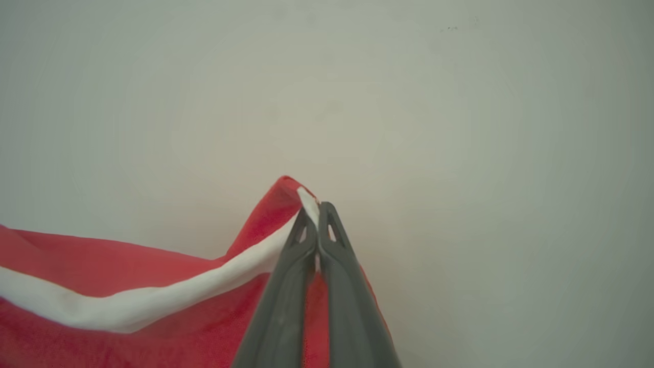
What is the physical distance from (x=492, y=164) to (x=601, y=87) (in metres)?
0.093

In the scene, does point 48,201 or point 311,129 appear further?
point 48,201

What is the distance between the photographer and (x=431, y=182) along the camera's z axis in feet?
0.803

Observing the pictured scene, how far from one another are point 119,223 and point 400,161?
1.141 feet

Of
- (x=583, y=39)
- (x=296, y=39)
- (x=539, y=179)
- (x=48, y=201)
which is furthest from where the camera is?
(x=48, y=201)

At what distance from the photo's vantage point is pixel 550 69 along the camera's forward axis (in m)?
0.187

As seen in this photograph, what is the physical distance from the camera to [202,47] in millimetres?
263

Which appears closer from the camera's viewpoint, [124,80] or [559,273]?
[559,273]

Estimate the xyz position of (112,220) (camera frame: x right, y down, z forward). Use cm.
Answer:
(-27.3, 2.2, 31.1)

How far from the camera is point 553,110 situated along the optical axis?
19.8cm

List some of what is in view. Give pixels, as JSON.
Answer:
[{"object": "garment", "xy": [117, 286]}]

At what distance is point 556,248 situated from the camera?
23.1 cm

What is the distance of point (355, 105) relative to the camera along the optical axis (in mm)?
251

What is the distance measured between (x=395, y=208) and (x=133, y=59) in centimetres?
33.9

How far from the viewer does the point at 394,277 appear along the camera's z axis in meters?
0.261

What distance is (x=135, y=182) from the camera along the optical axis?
0.302 m

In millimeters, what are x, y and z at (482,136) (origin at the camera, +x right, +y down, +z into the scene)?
(139, -60, 223)

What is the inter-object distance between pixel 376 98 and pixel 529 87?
12.4cm
